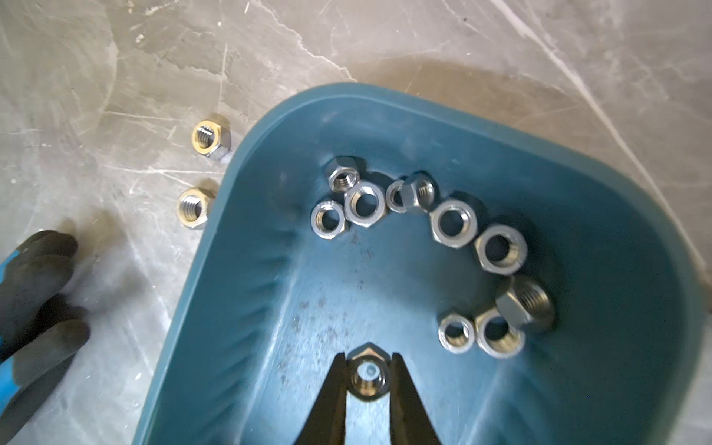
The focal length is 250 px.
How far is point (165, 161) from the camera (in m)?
0.191
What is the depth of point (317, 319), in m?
0.164
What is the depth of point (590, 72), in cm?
14.3
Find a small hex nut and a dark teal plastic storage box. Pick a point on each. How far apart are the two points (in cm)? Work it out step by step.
Small hex nut: at (419, 192), depth: about 13.9 cm
Dark teal plastic storage box: at (287, 297), depth: about 16.9 cm
Offset in the image plane: about 10.3 cm
Depth offset = 16.9 - 13.9 = 3.0 cm
Straight-line distance = sqrt(offset in the image plane^2 + depth offset^2) = sqrt(10.3^2 + 3.0^2) = 10.7 cm
